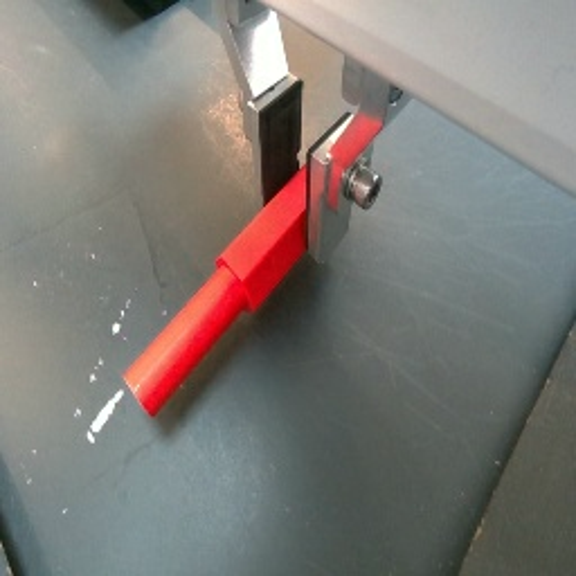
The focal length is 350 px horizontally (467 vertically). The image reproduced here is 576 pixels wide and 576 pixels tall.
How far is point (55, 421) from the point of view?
0.13 m

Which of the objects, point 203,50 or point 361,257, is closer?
point 361,257

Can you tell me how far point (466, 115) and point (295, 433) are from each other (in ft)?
0.33

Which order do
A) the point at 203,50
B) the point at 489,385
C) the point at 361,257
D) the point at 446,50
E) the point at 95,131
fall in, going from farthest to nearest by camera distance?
the point at 203,50, the point at 95,131, the point at 361,257, the point at 489,385, the point at 446,50

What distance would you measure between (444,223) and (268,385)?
105 millimetres

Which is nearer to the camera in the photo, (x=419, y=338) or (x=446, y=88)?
(x=446, y=88)

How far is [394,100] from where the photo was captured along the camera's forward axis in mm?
114

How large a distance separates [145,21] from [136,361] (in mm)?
186

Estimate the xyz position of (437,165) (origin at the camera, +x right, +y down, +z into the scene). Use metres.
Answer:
(0.083, -0.049, 0.186)

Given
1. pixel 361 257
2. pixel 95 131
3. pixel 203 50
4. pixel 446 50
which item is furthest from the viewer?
pixel 203 50

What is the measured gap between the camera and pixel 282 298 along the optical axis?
6.11 inches

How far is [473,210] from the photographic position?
17.5cm

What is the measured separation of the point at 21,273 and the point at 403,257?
177mm

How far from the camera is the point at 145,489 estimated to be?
0.12 meters

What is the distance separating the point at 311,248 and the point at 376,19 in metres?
0.09

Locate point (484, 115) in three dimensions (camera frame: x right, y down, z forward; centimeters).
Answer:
(3.5, -2.2, 6.1)

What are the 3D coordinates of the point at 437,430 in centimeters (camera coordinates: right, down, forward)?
(6.0, 4.1, 13.3)

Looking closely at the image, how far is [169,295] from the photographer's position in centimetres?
15.6

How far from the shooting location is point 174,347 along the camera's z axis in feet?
0.44

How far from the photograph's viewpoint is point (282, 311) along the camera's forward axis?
0.15 meters

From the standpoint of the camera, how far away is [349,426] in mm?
134

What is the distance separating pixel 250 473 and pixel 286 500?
1.5 cm
